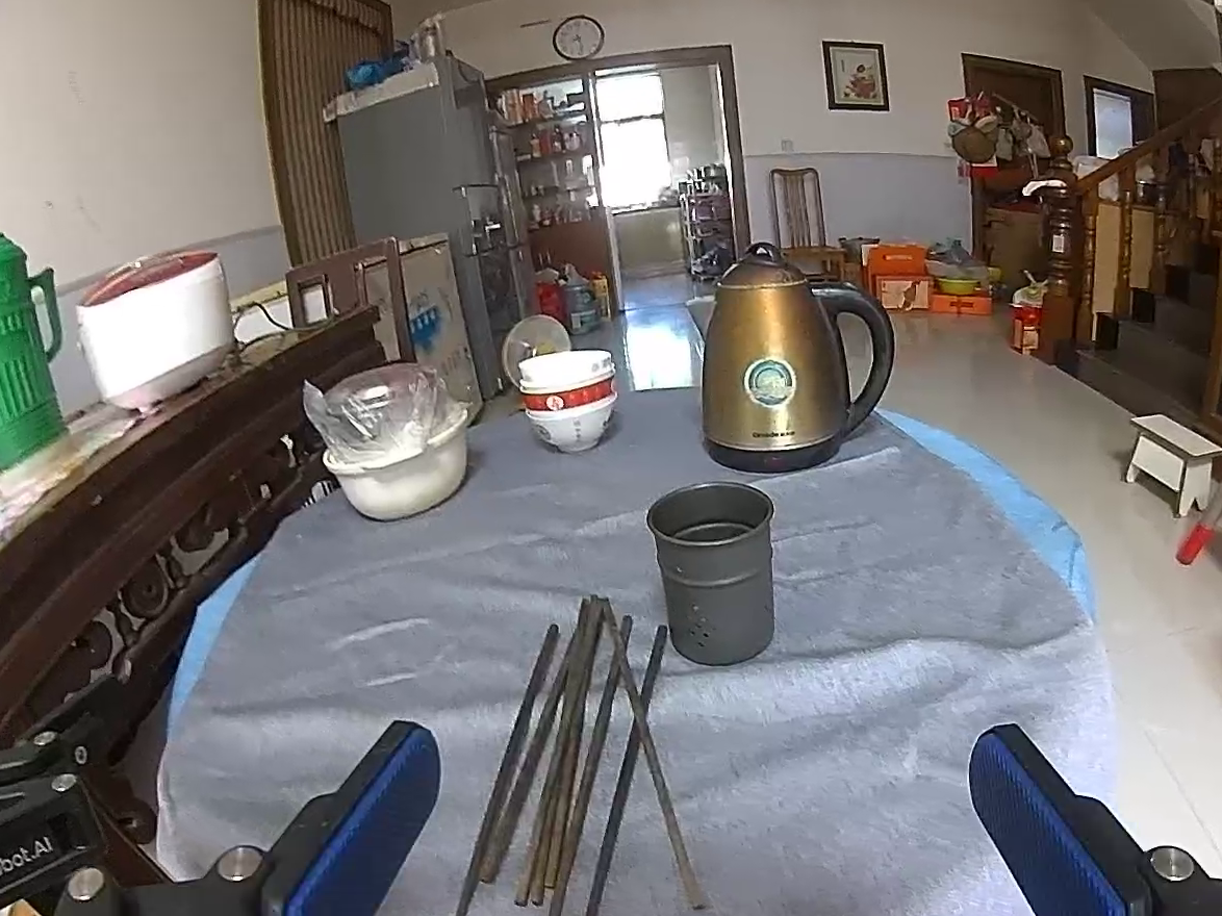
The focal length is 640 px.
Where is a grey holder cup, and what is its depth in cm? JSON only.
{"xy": [713, 570], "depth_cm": 38.6}
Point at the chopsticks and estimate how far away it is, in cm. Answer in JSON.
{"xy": [586, 763], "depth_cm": 36.0}
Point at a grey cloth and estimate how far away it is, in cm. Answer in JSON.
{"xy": [846, 742], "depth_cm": 35.4}
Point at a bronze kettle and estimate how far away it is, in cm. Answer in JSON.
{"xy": [779, 378], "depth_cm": 62.4}
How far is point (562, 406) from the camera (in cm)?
72.2
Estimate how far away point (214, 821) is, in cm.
30.4
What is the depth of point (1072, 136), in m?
3.918
